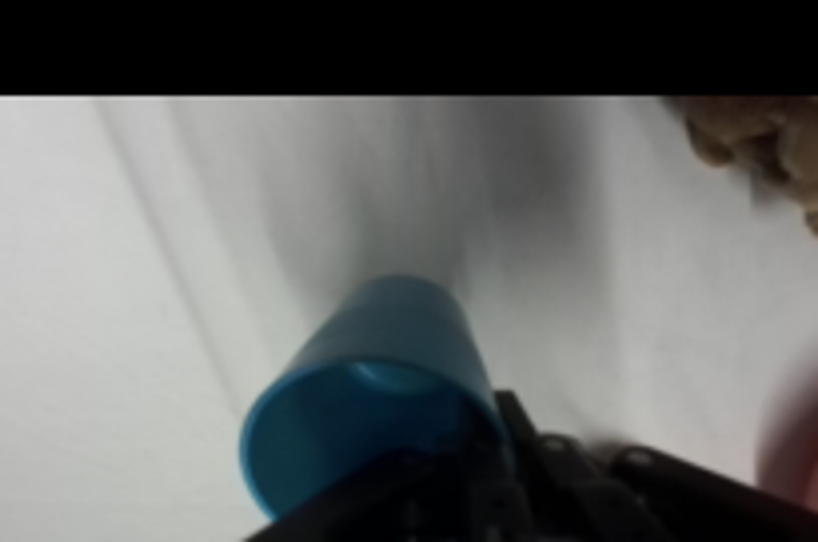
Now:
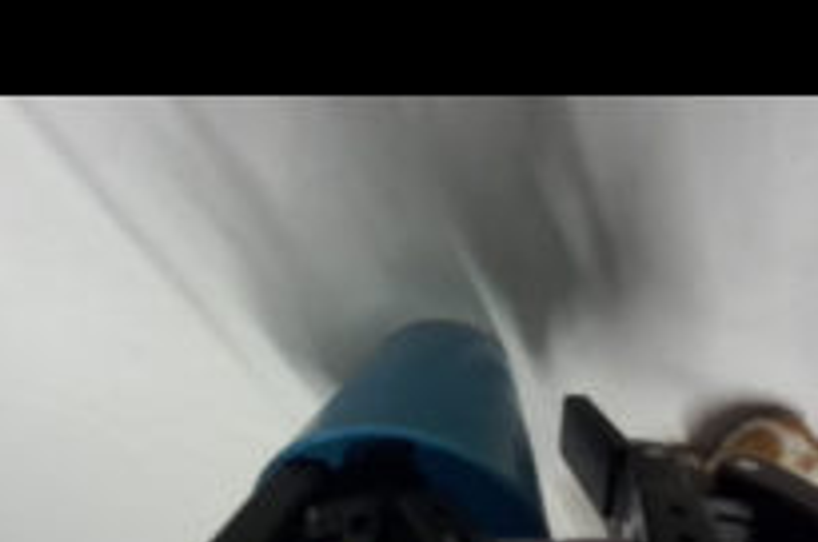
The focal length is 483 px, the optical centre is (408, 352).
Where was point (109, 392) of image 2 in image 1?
[127, 339]
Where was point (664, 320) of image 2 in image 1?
[566, 359]
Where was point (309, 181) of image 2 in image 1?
[343, 207]
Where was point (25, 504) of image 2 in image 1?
out of view
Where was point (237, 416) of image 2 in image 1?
[228, 381]
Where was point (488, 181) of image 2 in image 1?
[463, 234]
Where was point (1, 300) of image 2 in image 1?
[73, 243]
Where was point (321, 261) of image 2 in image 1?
[335, 265]
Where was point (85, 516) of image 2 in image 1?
[47, 459]
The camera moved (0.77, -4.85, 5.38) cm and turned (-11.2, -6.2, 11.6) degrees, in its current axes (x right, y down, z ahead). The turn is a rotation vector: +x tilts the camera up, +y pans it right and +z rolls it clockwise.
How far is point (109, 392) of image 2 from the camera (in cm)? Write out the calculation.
Match in image 1: (127, 339)
Lens distortion: small
Without the rotation = (127, 339) rotated by (11.2, 6.2, -11.6) degrees = (183, 297)
Shift in y = 297 − 392 = -95 px
Pixels from centre = 297 − 352 = -55 px
Depth = (focal length × move down − pixels from centre × move ahead) / shift = (483 × (-4.85) − (-55) × 5.38) / (-95) = (-2342.55 − (-295.9)) / (-95) = -2046.65 / (-95) = 21.5 cm
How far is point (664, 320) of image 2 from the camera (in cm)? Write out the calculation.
Match in image 1: (566, 359)
Lens distortion: small
Without the rotation = (566, 359) rotated by (11.2, 6.2, -11.6) degrees = (619, 222)
Shift in y = 222 − 320 = -98 px
Pixels from centre = 222 − 352 = -130 px
Depth = (focal length × move down − pixels from centre × move ahead) / shift = (483 × (-4.85) − (-130) × 5.38) / (-98) = (-2342.55 − (-699.4)) / (-98) = -1643.15 / (-98) = 16.8 cm
